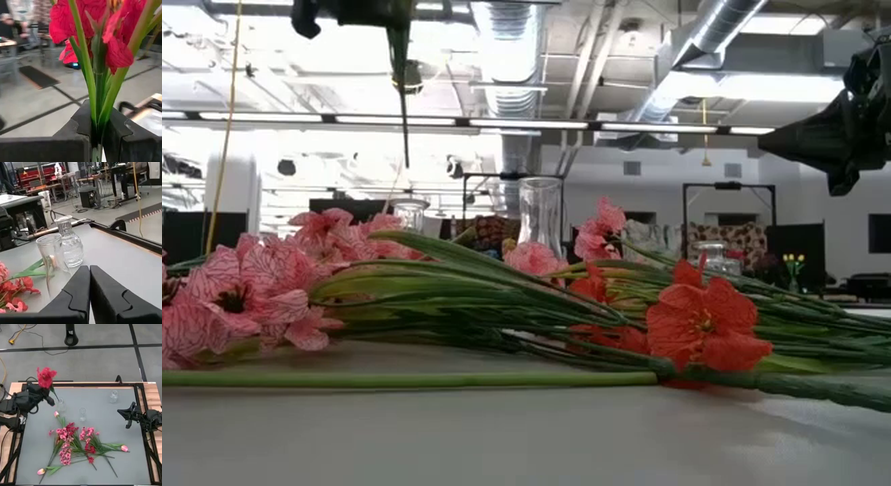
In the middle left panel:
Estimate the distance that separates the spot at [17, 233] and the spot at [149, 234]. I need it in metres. 2.602 metres
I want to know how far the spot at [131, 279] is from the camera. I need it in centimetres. 41.4 centimetres
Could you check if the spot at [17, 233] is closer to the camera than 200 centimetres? yes
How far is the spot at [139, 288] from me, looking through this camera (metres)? 0.383 metres
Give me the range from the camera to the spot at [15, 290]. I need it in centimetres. 40.6 centimetres
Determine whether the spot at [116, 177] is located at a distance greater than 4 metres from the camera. yes
